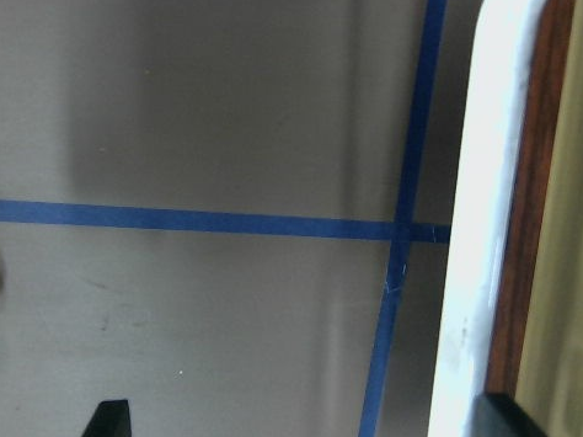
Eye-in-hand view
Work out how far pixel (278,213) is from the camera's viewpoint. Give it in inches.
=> 11.2 inches.
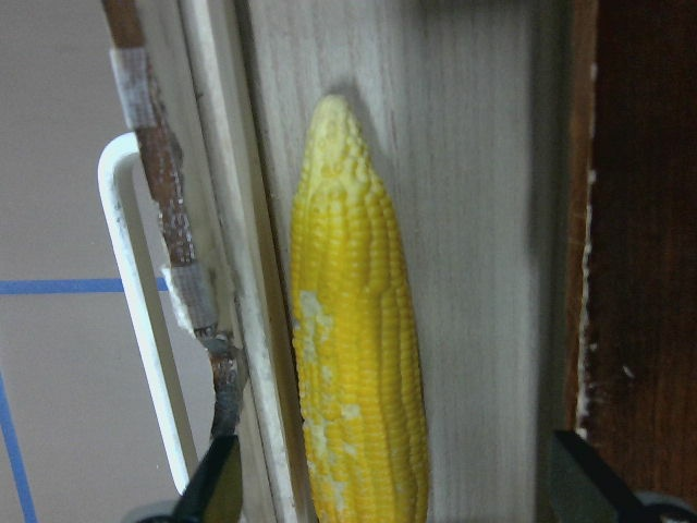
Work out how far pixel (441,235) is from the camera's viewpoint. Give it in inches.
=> 7.3 inches.
